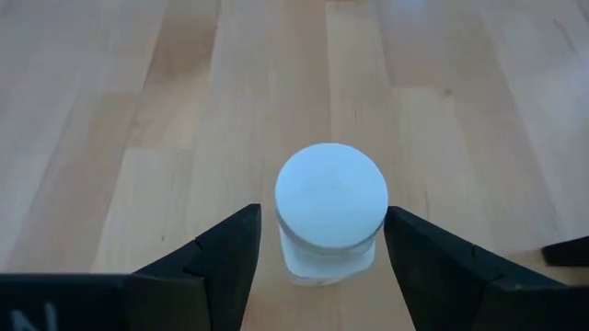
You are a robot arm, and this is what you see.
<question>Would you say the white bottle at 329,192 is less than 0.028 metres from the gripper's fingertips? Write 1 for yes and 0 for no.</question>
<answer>1</answer>
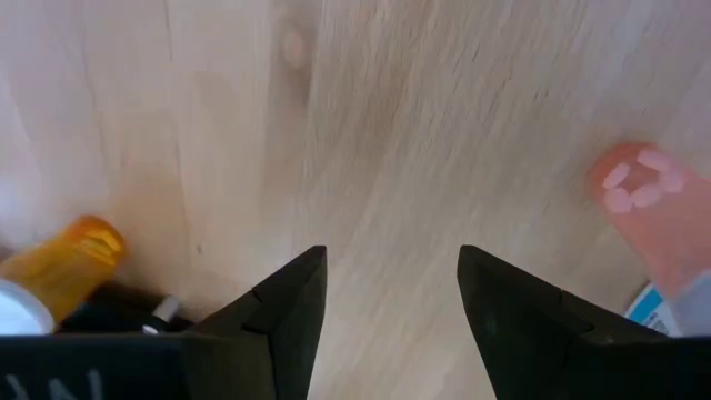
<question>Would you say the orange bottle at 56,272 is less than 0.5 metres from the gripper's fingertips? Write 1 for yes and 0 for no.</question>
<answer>1</answer>
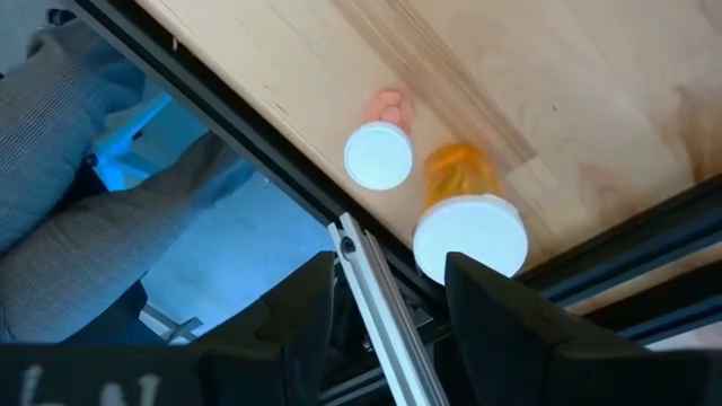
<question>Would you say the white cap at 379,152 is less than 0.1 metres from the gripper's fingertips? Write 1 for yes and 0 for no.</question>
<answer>1</answer>
